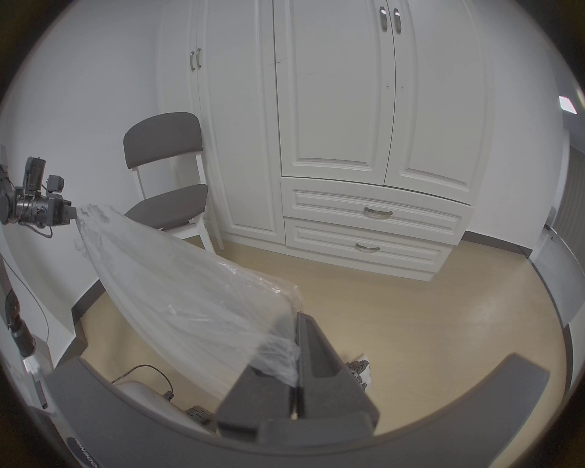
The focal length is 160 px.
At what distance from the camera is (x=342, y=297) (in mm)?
649

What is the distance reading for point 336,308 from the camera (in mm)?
604

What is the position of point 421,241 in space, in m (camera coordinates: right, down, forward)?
(0.544, 0.030, 0.552)

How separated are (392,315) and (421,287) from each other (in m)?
0.257

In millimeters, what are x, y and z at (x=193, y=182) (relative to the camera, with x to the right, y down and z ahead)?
(-585, -308, 809)

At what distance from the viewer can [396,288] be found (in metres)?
0.653

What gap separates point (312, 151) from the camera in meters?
0.534

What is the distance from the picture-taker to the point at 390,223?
1.828 ft

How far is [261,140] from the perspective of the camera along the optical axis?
22.37 inches

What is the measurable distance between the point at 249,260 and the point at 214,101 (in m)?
0.812

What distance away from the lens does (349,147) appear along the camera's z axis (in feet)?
1.581

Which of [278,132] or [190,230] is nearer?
[190,230]

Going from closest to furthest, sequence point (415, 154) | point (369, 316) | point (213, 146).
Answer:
point (415, 154)
point (369, 316)
point (213, 146)

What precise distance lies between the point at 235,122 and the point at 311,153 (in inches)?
13.91

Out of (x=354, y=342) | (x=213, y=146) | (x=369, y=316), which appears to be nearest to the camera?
(x=354, y=342)

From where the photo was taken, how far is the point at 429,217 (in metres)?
0.481

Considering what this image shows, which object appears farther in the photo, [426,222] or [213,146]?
[213,146]

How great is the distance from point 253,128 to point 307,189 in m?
0.336

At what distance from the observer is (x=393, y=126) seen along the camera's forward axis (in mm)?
392

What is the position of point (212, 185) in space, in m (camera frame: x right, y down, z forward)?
(-0.436, -0.268, 0.788)

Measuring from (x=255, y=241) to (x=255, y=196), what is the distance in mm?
296

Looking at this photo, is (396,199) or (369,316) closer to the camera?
(396,199)

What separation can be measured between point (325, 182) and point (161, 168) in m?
1.208
